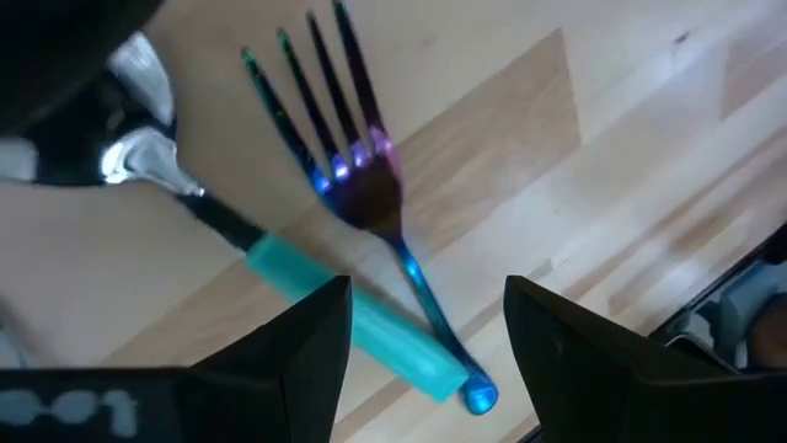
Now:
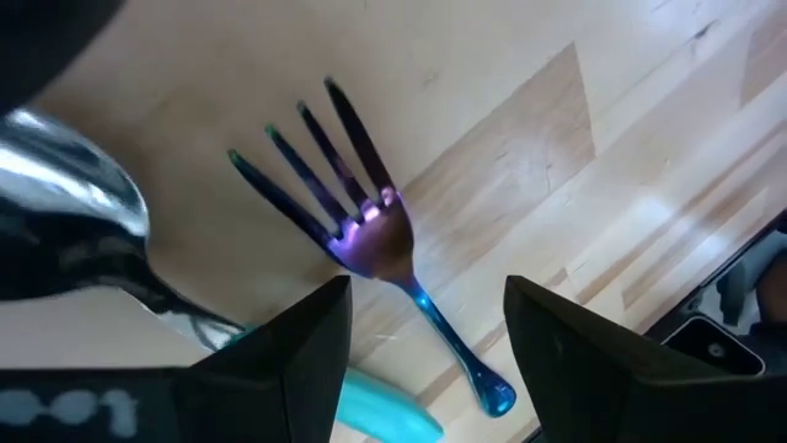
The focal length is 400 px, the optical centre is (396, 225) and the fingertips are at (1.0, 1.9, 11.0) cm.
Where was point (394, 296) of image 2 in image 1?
[383, 256]
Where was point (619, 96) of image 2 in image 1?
[603, 89]
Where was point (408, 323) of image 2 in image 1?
[396, 289]
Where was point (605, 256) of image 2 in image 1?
[591, 255]
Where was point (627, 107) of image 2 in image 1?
[611, 102]
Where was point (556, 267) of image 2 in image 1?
[542, 257]
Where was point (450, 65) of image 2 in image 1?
[446, 30]
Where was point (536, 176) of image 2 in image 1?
[523, 157]
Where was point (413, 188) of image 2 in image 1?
[406, 148]
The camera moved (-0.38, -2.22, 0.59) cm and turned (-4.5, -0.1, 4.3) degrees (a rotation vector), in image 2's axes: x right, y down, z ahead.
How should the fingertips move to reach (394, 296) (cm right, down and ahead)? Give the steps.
Match in image 1: (383, 256)
Lens distortion: small
With the camera's turn undone = (383, 256) rotated by (4.5, 0.1, -4.3) degrees = (385, 225)
Disparity in y = 225 − 296 = -71 px
Pixels from centre = 225 − 225 = 0 px
Depth = (focal length × move down − pixels from centre × move ahead) ÷ disparity = (400 × (-2.22) − 0 × 0.59) ÷ (-71) = (-888 − 0) ÷ (-71) = -888 ÷ (-71) = 12.5 cm
Right of the camera = (x − centre x) × depth ÷ focal length = (394 − 396) × 12.5 ÷ 400 = -0.1 cm
Down from the camera = (y − centre y) × depth ÷ focal length = (296 − 225) × 12.5 ÷ 400 = 2.2 cm
Offset = (right, down, depth) − fingertips = (-0.1, 2.2, 12.5) − (1.0, 1.9, 11.0) = (-1.1, 0.3, 1.5) cm
Would the fingertips close on that exact spot? maybe
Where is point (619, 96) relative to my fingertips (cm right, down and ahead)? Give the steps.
Match in image 1: (603, 89)
Lens distortion: small
With the camera's turn undone = (603, 89) rotated by (4.5, 0.1, -4.3) degrees = (598, 37)
Disparity in y = 37 − 96 = -59 px
Pixels from centre = 37 − 225 = -188 px
Depth = (focal length × move down − pixels from centre × move ahead) ÷ disparity = (400 × (-2.22) − (-188) × 0.59) ÷ (-59) = (-888 − (-110.92)) ÷ (-59) = -777.08 ÷ (-59) = 13.2 cm
Right of the camera = (x − centre x) × depth ÷ focal length = (619 − 396) × 13.2 ÷ 400 = 7.4 cm
Down from the camera = (y − centre y) × depth ÷ focal length = (96 − 225) × 13.2 ÷ 400 = -4.3 cm
Offset = (right, down, depth) − fingertips = (7.4, -4.3, 13.2) − (1.0, 1.9, 11.0) = (6.4, -6.2, 2.2) cm
Would the fingertips close on that exact spot? no
